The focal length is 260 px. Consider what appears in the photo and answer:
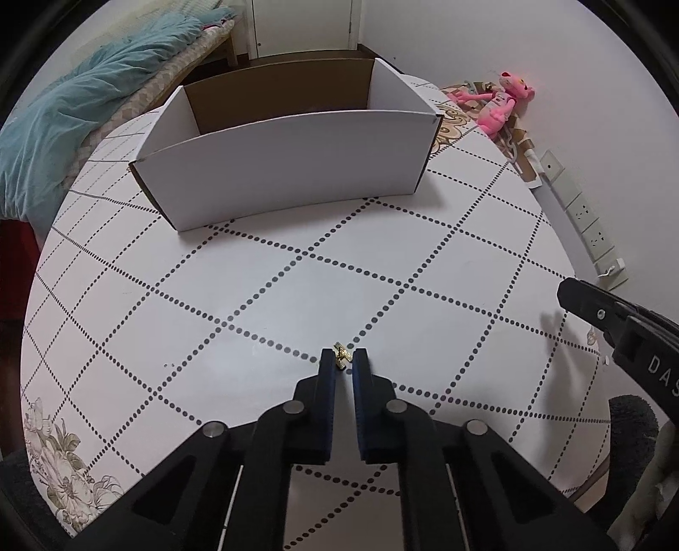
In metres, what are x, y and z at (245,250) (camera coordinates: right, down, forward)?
(-0.060, -0.024, 0.155)

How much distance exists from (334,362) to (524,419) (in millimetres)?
126

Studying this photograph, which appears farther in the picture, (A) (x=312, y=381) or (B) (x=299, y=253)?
(B) (x=299, y=253)

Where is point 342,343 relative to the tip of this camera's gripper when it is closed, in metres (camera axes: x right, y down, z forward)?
(0.001, -0.006, 0.004)

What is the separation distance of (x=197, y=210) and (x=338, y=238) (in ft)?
0.31

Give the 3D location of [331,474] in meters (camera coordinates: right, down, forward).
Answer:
(-0.005, 0.092, 0.105)

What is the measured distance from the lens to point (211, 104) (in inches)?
6.63

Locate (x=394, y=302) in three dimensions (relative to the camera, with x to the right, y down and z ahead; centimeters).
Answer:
(3.0, 0.8, 14.5)

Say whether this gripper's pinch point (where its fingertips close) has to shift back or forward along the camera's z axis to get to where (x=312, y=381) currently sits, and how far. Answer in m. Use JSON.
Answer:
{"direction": "back", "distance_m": 0.034}

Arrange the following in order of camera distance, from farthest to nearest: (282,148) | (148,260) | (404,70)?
(404,70)
(148,260)
(282,148)

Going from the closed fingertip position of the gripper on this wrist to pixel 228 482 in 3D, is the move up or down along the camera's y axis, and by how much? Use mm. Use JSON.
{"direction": "down", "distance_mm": 22}

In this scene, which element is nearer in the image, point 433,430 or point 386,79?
point 433,430

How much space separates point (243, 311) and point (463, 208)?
172 millimetres

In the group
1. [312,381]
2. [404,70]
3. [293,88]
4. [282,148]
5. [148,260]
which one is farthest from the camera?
[404,70]

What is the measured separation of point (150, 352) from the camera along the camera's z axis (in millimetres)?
124

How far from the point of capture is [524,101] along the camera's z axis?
51.1 cm

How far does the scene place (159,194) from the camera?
0.400 feet

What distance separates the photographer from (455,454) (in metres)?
0.06

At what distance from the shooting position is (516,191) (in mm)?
198

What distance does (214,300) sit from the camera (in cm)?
14.0

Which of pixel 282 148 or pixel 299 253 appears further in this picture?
pixel 299 253

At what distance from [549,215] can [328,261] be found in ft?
2.67

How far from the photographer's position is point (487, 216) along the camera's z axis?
179 mm

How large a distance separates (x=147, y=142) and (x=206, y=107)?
0.320ft

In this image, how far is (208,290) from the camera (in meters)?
0.14

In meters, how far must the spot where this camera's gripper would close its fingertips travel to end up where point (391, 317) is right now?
0.04

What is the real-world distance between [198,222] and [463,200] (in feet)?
0.65
